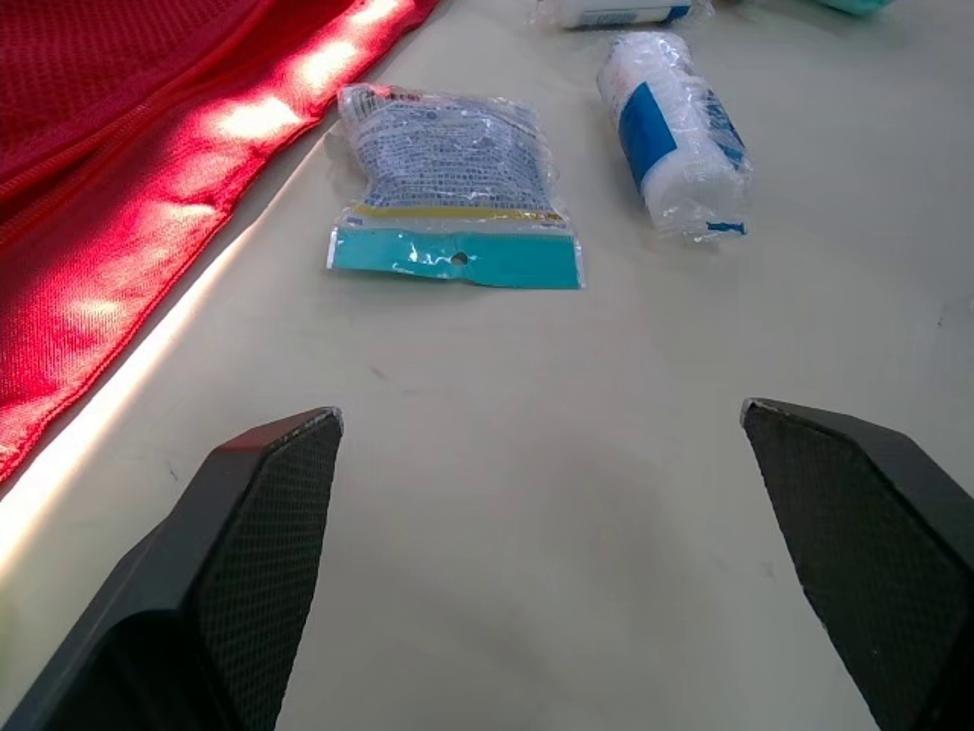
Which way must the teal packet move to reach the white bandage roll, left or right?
Right.

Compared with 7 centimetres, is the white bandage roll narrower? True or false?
True.

